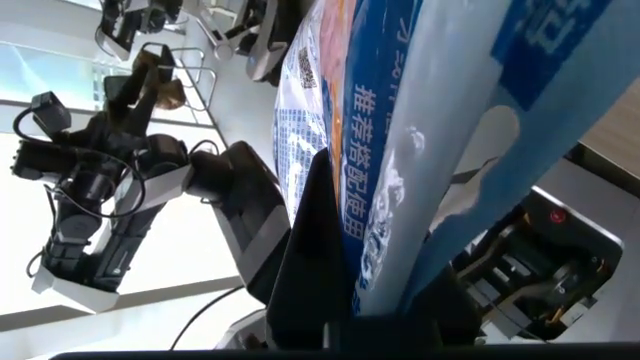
### how far away is the surface at <63, 186> from the camera in this shot
Roughly 502 millimeters.

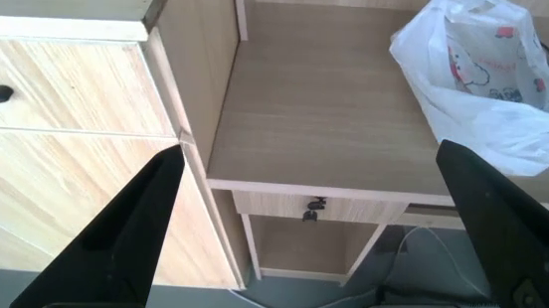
### how far away is the surface at <192, 146> from the camera in this shot
Roughly 413 millimeters.

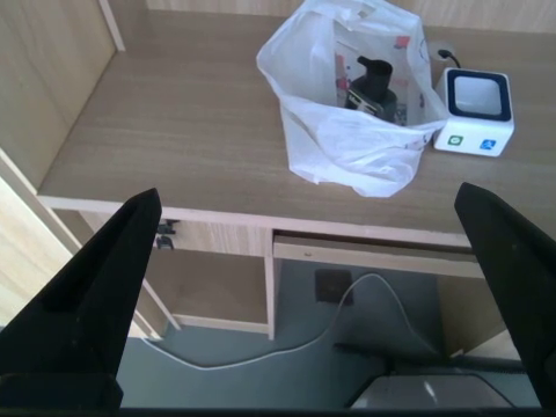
### how far away is the surface at <416, 166> from the camera in this shot
Roughly 495 millimeters.

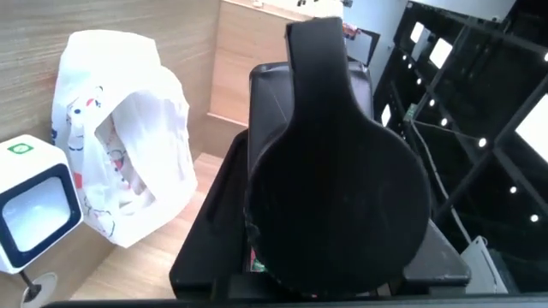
### how far away is the surface at <119, 258> from the camera in this shot
Roughly 532 millimeters.

